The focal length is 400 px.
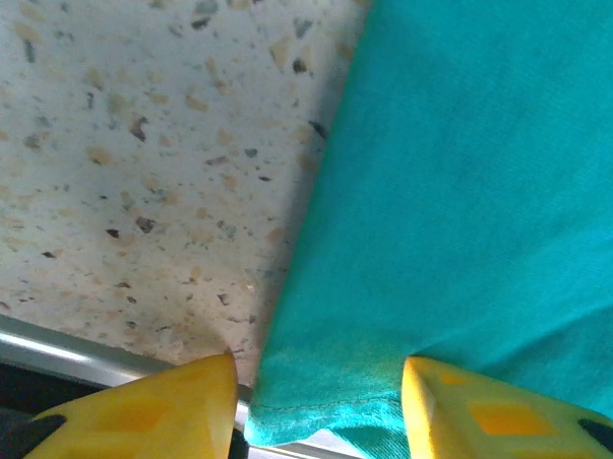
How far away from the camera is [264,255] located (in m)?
0.073

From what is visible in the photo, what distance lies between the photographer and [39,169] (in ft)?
0.209

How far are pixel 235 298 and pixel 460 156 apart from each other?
49 mm

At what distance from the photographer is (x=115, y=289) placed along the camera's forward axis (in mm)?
79

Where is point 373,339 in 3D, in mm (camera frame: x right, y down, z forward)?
(14, 23, 83)

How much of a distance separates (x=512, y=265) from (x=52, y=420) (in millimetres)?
84

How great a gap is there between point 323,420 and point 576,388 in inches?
2.41

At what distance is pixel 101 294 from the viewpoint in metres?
0.080

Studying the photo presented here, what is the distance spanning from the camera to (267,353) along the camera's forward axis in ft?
0.278

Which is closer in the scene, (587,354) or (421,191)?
(421,191)

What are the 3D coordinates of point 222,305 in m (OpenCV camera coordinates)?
(-0.017, 0.015, 0.081)

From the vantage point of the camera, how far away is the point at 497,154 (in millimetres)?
62

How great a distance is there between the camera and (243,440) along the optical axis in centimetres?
11.6

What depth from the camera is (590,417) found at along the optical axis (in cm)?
6.3

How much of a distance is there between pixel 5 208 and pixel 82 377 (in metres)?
0.049

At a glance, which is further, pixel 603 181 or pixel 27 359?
pixel 27 359

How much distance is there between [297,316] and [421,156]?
0.126ft

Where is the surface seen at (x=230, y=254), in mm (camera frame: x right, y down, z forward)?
(-14, 5, 73)

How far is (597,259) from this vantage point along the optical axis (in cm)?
7.3

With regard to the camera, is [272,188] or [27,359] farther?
[27,359]
